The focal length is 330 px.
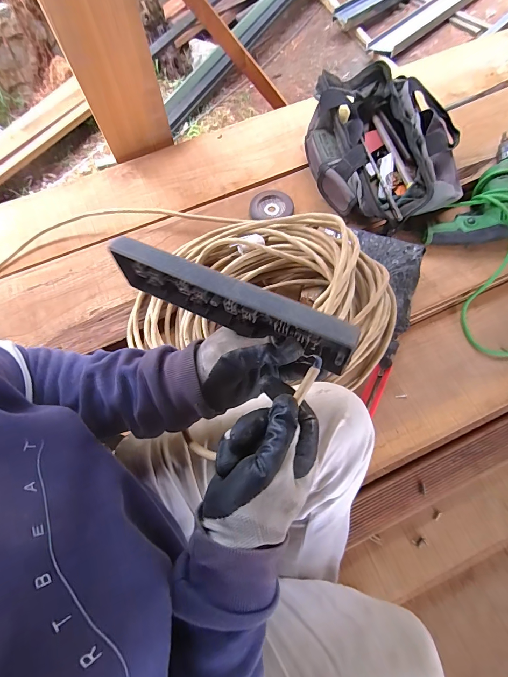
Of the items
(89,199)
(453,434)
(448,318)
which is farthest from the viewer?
(89,199)

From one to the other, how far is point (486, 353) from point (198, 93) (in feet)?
8.095

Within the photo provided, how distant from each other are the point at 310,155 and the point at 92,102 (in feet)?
1.475

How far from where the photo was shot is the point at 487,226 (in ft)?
1.996

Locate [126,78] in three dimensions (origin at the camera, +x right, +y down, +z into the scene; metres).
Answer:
(-0.251, -0.511, 0.645)

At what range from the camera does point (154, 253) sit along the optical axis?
300 millimetres

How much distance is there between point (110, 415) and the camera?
1.090 ft

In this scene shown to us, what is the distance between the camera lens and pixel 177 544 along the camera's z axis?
0.292 meters

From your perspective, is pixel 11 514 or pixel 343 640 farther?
pixel 343 640

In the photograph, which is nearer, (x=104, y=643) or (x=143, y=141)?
(x=104, y=643)

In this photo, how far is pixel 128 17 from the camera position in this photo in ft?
1.947

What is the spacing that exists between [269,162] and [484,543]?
883 millimetres

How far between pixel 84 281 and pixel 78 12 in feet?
1.458

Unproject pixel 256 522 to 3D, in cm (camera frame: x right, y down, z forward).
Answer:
(0.2, 13.3, 23.7)

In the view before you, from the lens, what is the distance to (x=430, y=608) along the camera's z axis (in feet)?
2.201

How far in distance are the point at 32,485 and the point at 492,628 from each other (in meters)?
0.896

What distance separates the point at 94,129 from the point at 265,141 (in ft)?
6.405

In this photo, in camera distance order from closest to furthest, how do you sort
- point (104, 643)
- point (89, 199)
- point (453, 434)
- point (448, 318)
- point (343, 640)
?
point (104, 643)
point (343, 640)
point (453, 434)
point (448, 318)
point (89, 199)

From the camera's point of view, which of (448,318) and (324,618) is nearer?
(324,618)

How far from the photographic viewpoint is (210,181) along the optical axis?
2.333 ft

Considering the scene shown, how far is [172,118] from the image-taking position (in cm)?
219.8

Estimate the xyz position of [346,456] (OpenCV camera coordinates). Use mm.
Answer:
(111, 142, 393)

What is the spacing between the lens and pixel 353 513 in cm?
60.7
